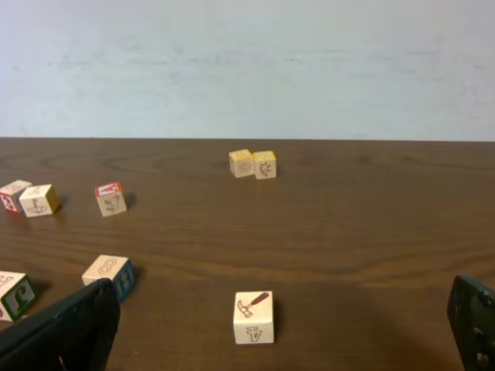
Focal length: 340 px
**Question:** If this photo were converted to a disparity image with closer points shown lighter, which would be darker, the whitish block near (39, 201) or the small whitish printed cube near (3, 297)?
Options: the small whitish printed cube | the whitish block
**Answer:** the whitish block

**Question:** From which side should air be blown at the small whitish printed cube near (3, 297) to move it away from the photo's middle, left or right?
Options: right | left
**Answer:** right

